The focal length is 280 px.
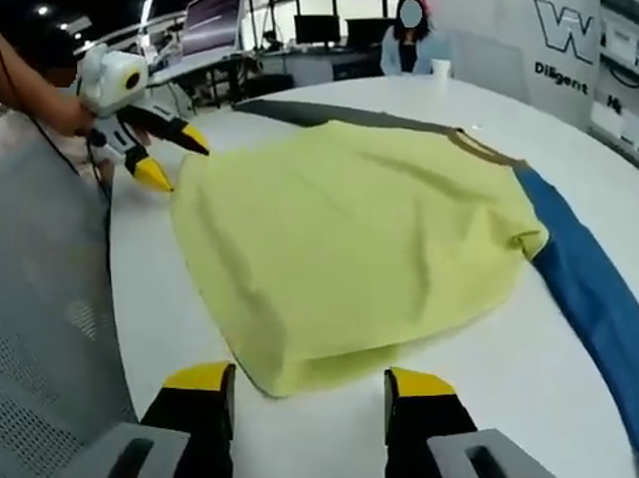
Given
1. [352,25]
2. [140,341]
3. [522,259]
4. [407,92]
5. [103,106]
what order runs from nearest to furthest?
1. [140,341]
2. [522,259]
3. [103,106]
4. [407,92]
5. [352,25]

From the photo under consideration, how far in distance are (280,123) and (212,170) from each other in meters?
0.19

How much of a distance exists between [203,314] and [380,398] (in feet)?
0.40

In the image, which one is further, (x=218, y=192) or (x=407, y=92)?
(x=407, y=92)

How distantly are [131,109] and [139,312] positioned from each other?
25.4 cm

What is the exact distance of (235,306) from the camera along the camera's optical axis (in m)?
0.17

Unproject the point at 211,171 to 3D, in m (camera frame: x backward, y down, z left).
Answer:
(-0.300, -0.080, 0.126)

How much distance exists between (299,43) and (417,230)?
116.02 inches

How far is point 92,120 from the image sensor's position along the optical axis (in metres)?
0.22

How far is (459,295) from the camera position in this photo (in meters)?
0.16

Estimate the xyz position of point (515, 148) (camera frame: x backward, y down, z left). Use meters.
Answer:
(-0.360, -0.152, -0.331)

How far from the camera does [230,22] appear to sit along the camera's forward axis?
0.55 m

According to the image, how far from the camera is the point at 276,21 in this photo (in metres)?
4.24

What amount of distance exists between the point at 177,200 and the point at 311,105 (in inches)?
14.60

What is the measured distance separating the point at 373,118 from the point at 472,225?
1.020ft

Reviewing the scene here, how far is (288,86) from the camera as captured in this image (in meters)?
2.34

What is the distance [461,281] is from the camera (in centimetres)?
16.9

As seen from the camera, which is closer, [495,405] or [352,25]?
[495,405]

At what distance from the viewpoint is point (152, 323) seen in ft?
0.52

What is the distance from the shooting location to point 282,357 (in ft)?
0.45

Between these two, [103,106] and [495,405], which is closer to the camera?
[495,405]

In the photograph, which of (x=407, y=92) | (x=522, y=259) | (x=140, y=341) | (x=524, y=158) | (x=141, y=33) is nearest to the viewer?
(x=140, y=341)

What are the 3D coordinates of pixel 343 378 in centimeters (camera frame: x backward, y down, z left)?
(-13.0, 7.2, -1.3)
